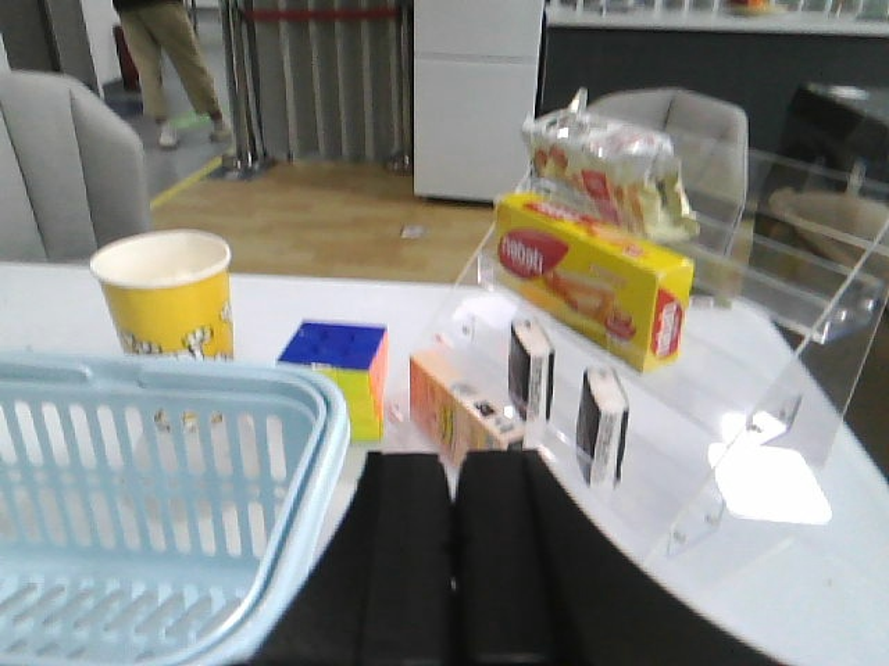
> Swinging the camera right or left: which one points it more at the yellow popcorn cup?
left
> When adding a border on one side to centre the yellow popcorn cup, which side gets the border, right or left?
left
